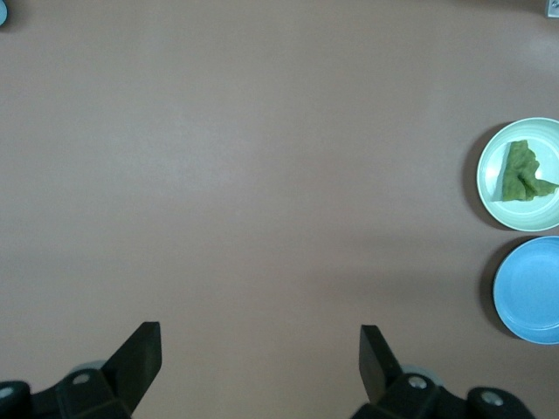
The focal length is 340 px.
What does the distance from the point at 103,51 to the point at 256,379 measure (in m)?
0.664

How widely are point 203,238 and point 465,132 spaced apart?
0.512 meters

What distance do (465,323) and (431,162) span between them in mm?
307

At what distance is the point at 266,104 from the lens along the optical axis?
23.85 inches

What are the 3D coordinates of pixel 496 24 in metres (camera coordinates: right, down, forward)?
(0.379, -0.335, 0.595)

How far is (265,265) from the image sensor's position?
0.623m

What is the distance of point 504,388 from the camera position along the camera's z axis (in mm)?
636

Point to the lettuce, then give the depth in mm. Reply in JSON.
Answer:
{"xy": [523, 173], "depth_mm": 598}

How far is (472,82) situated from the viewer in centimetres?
60.1

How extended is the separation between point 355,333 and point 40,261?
602 mm

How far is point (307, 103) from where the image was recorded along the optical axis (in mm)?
605

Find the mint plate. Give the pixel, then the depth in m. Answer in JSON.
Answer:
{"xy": [524, 217], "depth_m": 0.611}

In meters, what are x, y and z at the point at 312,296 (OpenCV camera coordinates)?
(0.055, 0.154, 0.626)

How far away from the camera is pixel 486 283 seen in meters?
0.624

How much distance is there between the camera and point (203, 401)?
63.9 cm

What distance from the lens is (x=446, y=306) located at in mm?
627
